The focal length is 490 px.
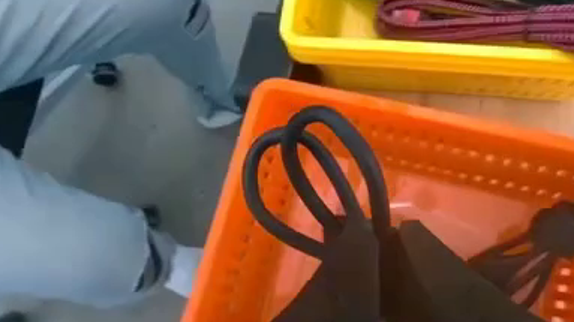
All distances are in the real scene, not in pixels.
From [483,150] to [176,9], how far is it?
0.61 m

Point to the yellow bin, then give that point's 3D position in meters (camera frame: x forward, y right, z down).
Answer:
(457, 62), at (0.185, 0.067, -0.039)

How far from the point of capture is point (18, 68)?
0.64 meters

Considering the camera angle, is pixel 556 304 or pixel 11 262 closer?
pixel 556 304

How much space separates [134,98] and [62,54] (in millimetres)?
490

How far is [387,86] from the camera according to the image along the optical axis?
0.24 m

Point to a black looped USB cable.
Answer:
(304,177)

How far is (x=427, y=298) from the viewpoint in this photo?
68mm

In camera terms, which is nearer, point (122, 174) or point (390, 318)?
point (390, 318)

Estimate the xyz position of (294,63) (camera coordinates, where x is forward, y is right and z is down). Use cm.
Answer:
(21.5, 0.4, -4.3)

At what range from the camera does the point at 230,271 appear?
0.20 m

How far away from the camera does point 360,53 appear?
0.19 m

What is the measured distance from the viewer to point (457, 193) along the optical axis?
21.8cm

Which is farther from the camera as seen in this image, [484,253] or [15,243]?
[15,243]

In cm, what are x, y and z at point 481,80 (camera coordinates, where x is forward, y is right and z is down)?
(20.8, 8.7, -3.6)

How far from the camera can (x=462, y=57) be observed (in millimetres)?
180

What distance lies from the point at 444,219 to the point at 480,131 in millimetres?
59

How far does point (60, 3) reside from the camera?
24.57 inches

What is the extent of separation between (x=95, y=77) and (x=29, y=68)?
51.5 centimetres
